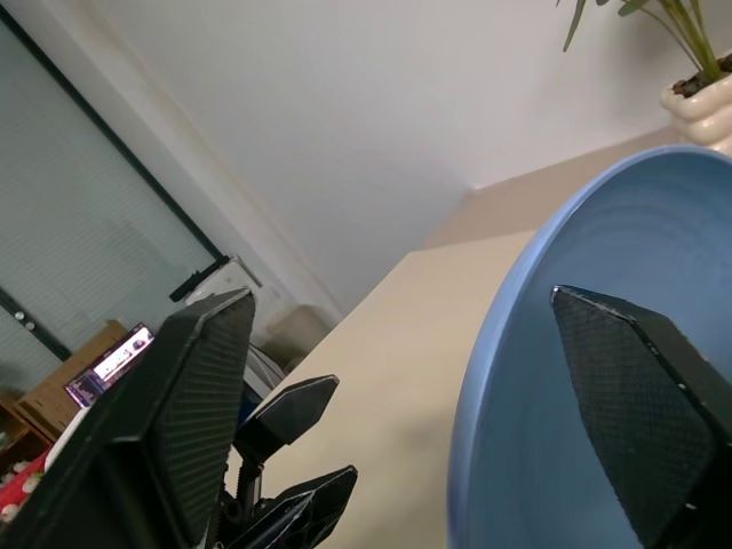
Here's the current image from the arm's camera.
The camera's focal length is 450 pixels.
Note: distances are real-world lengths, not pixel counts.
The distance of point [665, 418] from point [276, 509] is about 16.3 centimetres.
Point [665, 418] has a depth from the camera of 6.7 centimetres.
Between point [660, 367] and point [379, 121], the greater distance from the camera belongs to point [379, 121].
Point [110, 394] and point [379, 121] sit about 93.0 centimetres from each other.
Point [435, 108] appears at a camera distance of 81.7 centimetres.
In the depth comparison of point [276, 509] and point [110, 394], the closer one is point [110, 394].
